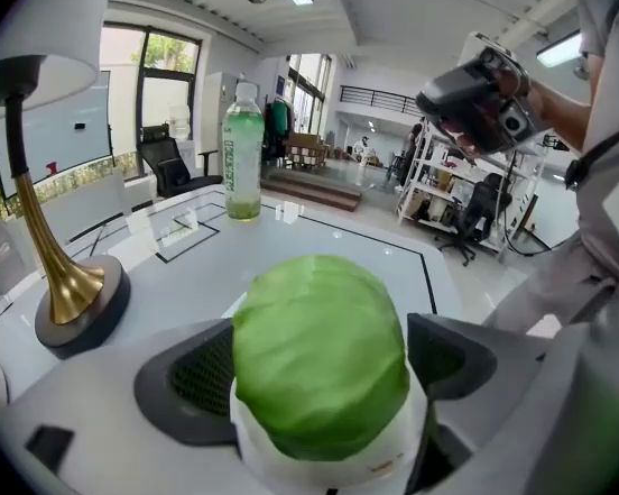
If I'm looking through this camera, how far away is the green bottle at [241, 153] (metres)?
Approximately 0.226 m.

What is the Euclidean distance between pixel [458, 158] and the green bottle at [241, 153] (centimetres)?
They're about 287.6 cm apart.

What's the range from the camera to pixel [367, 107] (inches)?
I'd estimate 193.8 in.

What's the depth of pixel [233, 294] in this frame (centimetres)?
17.4 cm or so.

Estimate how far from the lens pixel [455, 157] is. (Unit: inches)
Around 67.2 in.

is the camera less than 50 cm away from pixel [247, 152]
yes

